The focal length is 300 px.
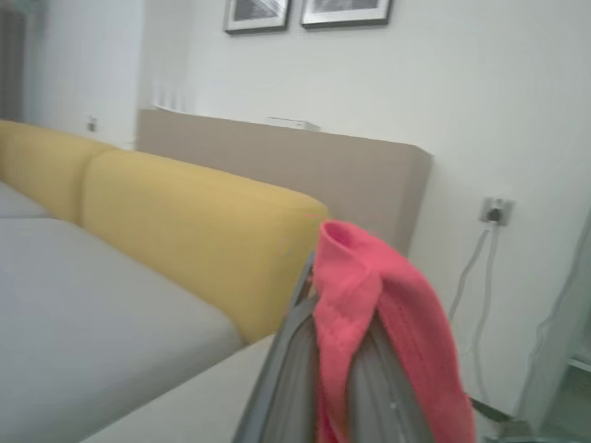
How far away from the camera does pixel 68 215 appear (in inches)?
56.34

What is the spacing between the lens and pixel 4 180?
6.233ft

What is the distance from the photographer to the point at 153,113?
1.567 m

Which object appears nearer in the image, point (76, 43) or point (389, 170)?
point (389, 170)

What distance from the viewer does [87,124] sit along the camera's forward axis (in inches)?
76.76

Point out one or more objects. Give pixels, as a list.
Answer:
- garment (403, 308)
- wall (489, 110)

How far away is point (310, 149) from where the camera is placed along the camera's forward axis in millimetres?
1064

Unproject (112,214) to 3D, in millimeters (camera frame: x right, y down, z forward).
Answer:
(-693, -26, 1223)

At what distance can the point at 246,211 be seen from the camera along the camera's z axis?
855 millimetres

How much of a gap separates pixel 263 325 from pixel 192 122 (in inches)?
38.93

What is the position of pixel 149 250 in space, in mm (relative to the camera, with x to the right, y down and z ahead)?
(-496, 100, 1086)

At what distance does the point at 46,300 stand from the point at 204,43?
56.78 inches

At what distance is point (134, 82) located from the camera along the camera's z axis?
64.23 inches

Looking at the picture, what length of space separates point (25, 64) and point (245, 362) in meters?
3.039

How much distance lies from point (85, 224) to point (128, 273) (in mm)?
524

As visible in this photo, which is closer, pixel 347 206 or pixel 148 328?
pixel 148 328

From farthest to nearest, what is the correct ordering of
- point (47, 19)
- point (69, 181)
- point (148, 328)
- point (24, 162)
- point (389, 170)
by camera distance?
point (47, 19) → point (24, 162) → point (69, 181) → point (389, 170) → point (148, 328)

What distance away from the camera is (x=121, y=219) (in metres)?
1.184
